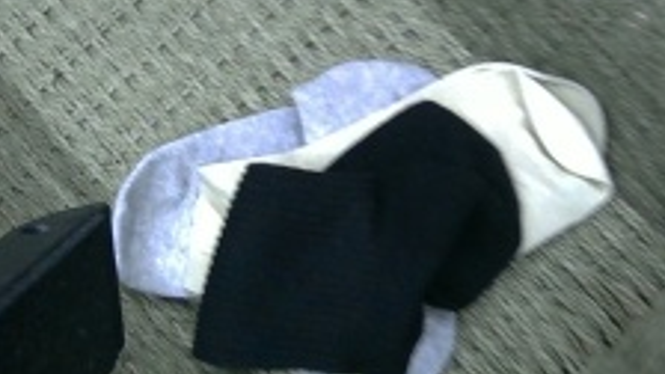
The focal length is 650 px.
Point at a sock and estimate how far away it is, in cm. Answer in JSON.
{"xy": [342, 238], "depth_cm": 23.3}
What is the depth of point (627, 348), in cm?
24.7
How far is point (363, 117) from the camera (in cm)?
26.5
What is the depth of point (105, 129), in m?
0.29
